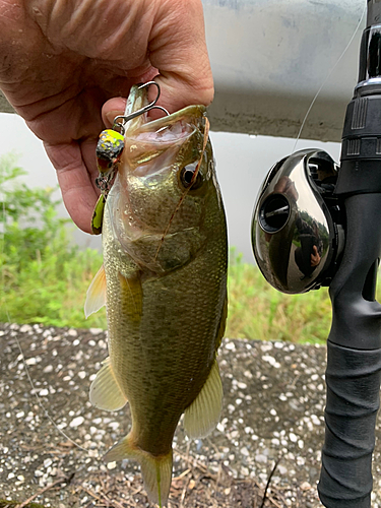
Query: How long would the treble hook be if I held it up to a ruler? [cm]
Result: Looks like 2.7 centimetres.
Query: Please report the distance between the lens and the baitcasting reel. [cm]
Result: It's about 25.1 centimetres away.
Query: Can you tell how far the treble hook is from the camera? [cm]
Result: 24.8 centimetres.
